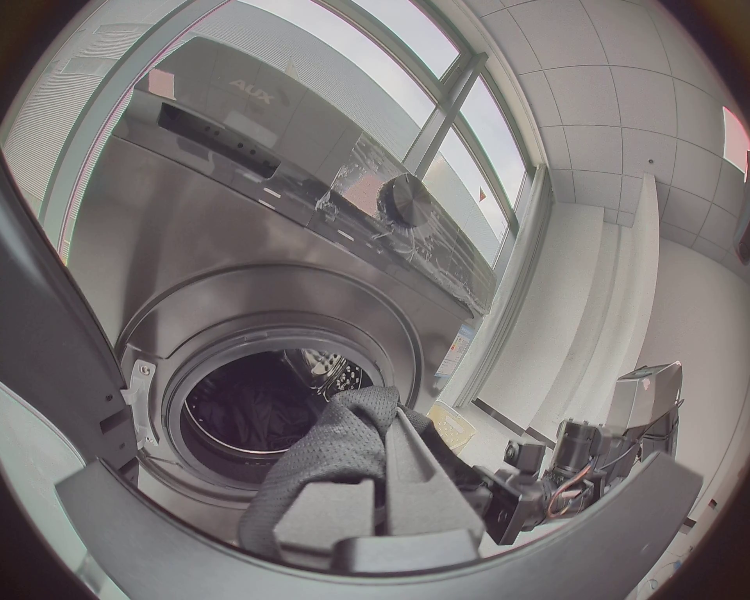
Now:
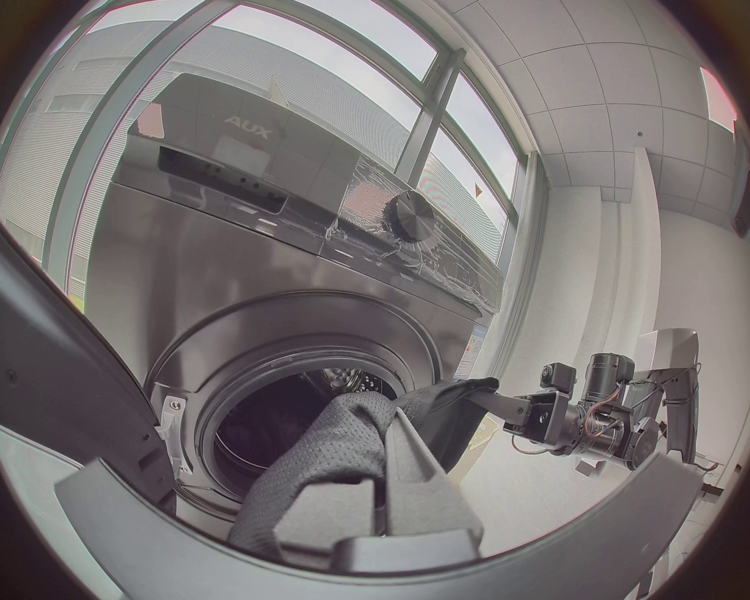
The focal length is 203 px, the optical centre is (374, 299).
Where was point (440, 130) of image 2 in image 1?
[451, 130]
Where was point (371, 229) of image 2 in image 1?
[365, 208]
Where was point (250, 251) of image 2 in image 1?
[237, 215]
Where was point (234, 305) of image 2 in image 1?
[215, 269]
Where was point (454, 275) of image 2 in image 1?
[446, 269]
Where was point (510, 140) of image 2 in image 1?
[520, 150]
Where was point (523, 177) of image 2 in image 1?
[529, 188]
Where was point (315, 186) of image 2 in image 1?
[311, 156]
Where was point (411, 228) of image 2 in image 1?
[407, 213]
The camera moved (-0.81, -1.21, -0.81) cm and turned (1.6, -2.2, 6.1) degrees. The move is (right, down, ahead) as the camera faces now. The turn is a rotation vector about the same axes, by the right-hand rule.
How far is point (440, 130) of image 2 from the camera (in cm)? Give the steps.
Same point in image 1: (451, 130)
Lens distortion: too large to triangulate
Depth by eye ≈ 112.8 cm
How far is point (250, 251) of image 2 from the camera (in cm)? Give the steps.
Same point in image 1: (237, 215)
Lens distortion: too large to triangulate
Depth by eye ≈ 15.2 cm
